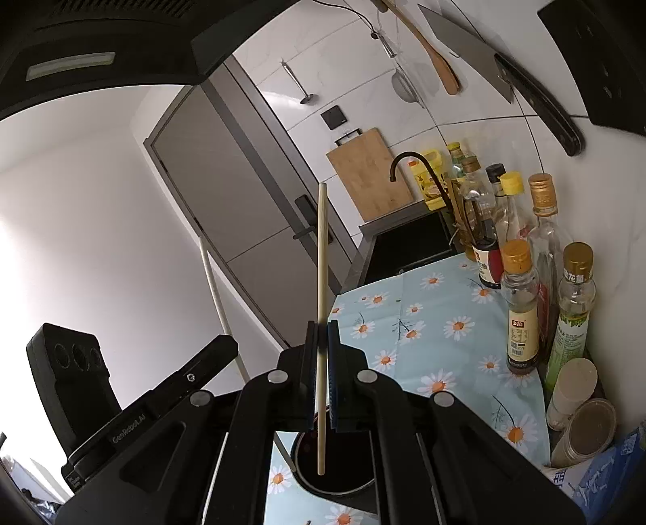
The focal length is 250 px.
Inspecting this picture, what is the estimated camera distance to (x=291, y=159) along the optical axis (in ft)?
3.64

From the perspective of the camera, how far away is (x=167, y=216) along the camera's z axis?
1.42 meters

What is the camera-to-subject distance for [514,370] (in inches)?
9.78

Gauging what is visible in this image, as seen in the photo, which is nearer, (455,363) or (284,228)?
(455,363)

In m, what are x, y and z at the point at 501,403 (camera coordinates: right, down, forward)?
(0.247, 0.184, 0.232)

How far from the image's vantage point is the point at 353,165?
1.01 meters

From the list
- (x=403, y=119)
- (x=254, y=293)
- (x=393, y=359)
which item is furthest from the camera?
(x=254, y=293)

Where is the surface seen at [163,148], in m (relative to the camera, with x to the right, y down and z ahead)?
(-1.049, -0.802, 1.268)

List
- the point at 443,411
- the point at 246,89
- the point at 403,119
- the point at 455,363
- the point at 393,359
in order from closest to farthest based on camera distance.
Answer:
the point at 443,411 → the point at 455,363 → the point at 393,359 → the point at 403,119 → the point at 246,89

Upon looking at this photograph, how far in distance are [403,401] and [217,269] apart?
5.698 feet

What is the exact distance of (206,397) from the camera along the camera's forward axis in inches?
2.57

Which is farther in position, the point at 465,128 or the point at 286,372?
the point at 465,128

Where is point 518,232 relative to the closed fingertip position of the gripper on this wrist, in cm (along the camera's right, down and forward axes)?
(26.1, -8.4, 11.9)

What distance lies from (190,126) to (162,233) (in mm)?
702

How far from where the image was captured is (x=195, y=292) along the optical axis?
57.67 inches

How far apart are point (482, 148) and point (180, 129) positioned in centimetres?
155.2

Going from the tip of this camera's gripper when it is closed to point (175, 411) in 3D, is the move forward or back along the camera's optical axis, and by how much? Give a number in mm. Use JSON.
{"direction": "back", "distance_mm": 73}

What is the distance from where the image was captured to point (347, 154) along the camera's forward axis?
3.256ft

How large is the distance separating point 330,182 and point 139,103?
5.007ft

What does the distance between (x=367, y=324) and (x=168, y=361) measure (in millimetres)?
1213

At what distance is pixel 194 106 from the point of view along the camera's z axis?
3.526ft

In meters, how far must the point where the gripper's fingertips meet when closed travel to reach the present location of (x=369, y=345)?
0.42

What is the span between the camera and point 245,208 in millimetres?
1340

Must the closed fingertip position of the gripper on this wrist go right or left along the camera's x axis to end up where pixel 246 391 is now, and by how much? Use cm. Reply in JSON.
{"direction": "left", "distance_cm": 2.5}

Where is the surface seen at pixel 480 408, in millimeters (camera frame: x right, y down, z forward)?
(221, 194, 248)

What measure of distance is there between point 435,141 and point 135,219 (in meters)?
1.69

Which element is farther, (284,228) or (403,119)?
(284,228)
